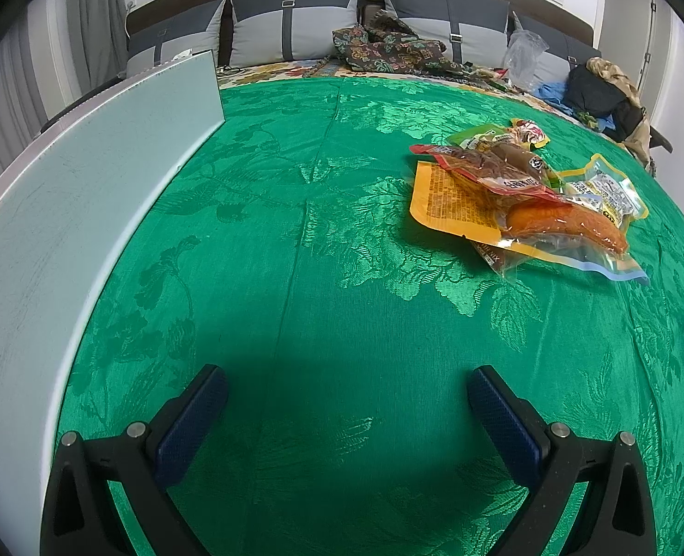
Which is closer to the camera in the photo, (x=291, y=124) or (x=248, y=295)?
(x=248, y=295)

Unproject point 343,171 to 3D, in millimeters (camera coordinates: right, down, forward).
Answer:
(1, -80, 202)

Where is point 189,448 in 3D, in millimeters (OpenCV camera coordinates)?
(-50, 54, 70)

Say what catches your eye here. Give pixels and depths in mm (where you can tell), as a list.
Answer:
- orange-backed pouch (454,200): 147 mm
- green damask cloth (297,246): 155 mm
- yellow-bordered packet (606,191)
- sofa (292,24)
- red-edged clear packet (495,168)

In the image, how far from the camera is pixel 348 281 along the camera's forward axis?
14.0cm

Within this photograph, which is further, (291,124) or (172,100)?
(291,124)

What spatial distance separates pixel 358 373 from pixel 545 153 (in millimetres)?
334

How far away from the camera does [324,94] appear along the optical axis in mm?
335

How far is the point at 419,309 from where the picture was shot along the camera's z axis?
0.130 m

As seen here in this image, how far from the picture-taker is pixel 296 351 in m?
0.118

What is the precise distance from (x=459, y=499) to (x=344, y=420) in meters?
0.058

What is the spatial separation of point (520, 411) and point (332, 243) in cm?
12.3

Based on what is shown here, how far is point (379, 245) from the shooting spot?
15.5 cm

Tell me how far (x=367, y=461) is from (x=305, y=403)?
0.034 metres

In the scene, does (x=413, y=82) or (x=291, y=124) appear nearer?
(x=291, y=124)

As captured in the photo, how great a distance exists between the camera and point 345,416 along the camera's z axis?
0.332ft

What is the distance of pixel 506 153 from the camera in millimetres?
193

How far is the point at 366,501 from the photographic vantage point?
80 mm
